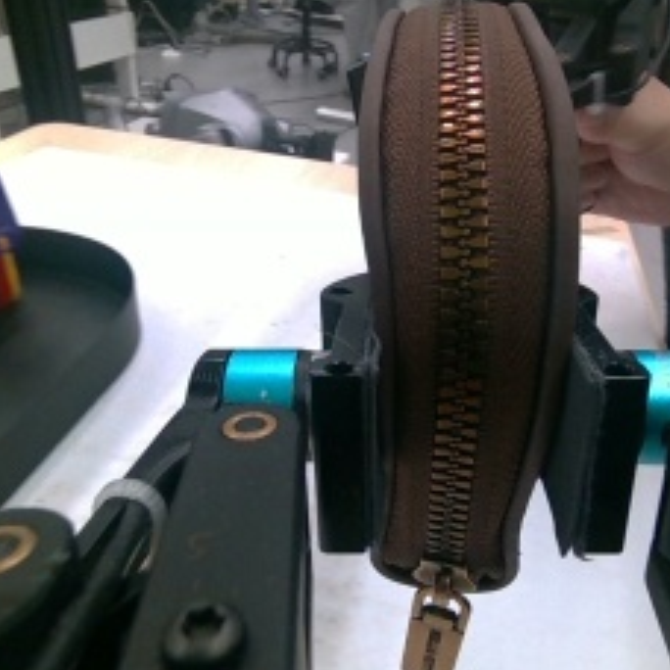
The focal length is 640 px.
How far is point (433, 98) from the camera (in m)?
0.080
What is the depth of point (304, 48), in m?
3.365
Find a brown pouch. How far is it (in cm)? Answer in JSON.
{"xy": [468, 139], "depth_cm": 7.8}
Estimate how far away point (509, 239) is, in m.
0.078
